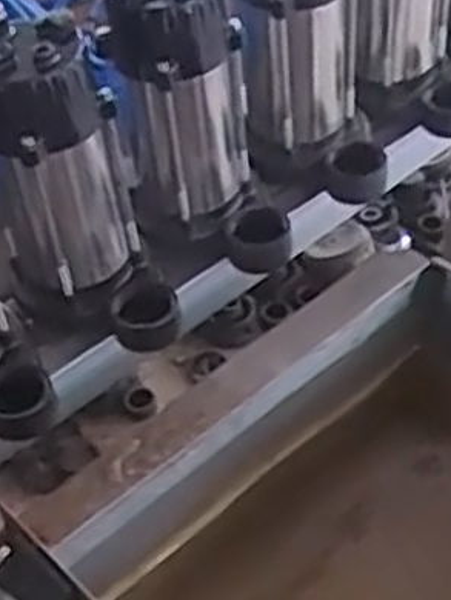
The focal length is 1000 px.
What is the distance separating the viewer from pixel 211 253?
0.871m

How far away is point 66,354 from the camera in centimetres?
80.9

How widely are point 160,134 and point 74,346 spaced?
0.184 m

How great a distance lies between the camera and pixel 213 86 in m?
0.799

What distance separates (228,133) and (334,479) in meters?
0.351

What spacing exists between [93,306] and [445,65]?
435 mm

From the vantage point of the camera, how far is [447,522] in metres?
0.907

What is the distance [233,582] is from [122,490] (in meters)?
0.240

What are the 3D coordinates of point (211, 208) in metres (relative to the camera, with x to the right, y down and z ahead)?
(-0.012, -0.078, 0.878)

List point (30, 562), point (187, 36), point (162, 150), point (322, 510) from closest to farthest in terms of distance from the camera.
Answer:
point (30, 562) < point (187, 36) < point (162, 150) < point (322, 510)

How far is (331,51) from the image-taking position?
0.880 metres

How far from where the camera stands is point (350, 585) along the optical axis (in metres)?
0.907

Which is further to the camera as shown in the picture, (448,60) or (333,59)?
(448,60)

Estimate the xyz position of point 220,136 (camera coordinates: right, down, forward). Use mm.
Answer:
(-4, -134, 840)

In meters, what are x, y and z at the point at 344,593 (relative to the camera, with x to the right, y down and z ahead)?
(0.109, 0.270, 0.904)

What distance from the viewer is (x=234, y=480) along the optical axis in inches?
32.62

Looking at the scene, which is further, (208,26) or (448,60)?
(448,60)

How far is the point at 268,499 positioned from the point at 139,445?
0.250 meters

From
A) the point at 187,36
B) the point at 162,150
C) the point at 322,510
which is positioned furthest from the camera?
the point at 322,510

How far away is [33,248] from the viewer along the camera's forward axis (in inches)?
32.87

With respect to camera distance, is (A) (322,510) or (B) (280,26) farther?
(A) (322,510)

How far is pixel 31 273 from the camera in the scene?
2.794 ft

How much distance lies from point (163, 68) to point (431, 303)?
0.311m
